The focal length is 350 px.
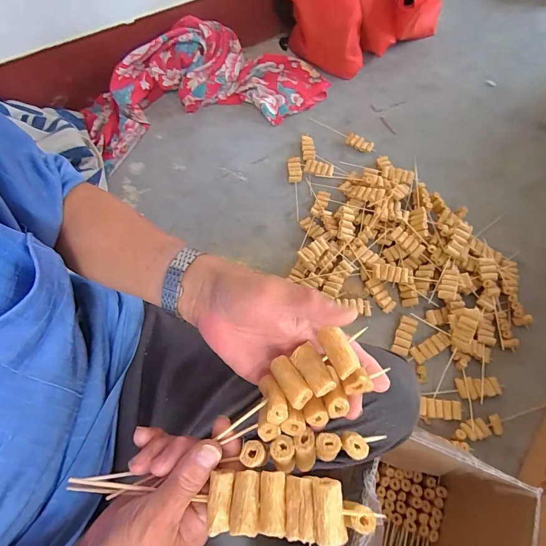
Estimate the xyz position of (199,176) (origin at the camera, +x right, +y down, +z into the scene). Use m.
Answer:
(-0.216, -0.284, 1.039)

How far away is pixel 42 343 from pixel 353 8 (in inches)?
46.09

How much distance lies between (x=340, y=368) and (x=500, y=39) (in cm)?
163.8

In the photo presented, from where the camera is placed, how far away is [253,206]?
999 mm

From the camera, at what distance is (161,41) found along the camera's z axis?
1.016 meters

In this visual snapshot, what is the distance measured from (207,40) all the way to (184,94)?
165 millimetres

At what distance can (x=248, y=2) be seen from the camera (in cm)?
110.9

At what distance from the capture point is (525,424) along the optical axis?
744mm

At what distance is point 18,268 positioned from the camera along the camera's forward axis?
0.270 metres

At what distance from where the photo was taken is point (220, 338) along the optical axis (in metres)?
0.290

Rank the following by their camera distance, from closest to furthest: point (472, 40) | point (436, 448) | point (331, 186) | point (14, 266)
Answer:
point (14, 266) → point (436, 448) → point (331, 186) → point (472, 40)

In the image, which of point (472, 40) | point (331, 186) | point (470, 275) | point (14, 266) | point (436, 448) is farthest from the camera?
point (472, 40)

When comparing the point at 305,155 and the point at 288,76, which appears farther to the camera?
the point at 288,76

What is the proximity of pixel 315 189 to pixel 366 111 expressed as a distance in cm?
37.7

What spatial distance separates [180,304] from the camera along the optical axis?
12.09 inches

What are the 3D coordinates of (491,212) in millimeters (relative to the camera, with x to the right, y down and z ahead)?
(642, -177, 1034)

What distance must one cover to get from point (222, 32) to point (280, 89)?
9.32 inches

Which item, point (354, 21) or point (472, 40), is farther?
point (472, 40)

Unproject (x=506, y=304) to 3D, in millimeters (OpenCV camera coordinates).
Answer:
(557, 75, 839)

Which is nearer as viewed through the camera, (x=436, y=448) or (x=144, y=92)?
(x=436, y=448)

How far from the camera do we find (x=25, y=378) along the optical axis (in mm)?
261

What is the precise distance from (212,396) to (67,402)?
5.38 inches

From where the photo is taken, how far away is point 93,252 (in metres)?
0.331
